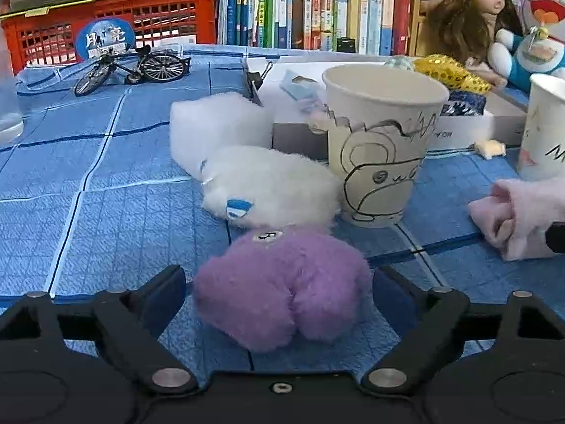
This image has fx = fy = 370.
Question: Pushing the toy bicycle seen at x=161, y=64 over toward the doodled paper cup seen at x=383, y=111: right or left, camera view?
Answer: right

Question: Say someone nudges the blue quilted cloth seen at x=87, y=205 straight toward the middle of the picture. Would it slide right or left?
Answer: right

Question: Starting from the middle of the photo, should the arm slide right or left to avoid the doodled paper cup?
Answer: left

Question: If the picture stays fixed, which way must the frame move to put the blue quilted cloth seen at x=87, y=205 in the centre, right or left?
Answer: left

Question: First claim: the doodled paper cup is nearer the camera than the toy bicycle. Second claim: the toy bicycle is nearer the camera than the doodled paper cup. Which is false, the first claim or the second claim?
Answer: the second claim

